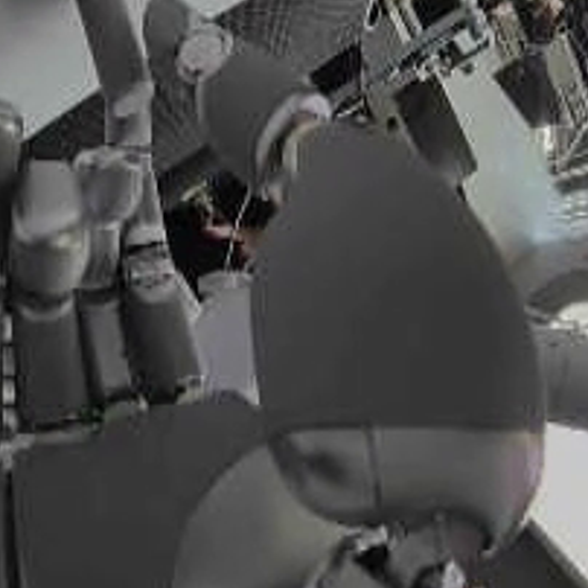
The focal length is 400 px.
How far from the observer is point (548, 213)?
3309mm

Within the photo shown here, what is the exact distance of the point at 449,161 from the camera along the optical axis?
1261mm

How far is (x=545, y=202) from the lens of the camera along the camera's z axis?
10.708 feet

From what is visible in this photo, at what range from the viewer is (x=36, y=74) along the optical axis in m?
0.135

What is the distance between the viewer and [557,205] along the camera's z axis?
128.11 inches

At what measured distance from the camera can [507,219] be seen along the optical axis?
339.9 cm

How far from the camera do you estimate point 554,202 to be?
127.87 inches

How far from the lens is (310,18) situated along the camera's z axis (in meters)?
0.328

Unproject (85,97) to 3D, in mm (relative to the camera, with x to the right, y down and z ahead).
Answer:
(-123, -91, 196)

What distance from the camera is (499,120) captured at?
117.58 inches

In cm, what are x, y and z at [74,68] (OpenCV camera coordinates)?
(-10.6, -8.6, 15.5)

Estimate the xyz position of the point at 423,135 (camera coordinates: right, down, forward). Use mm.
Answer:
(451, -405, 1257)
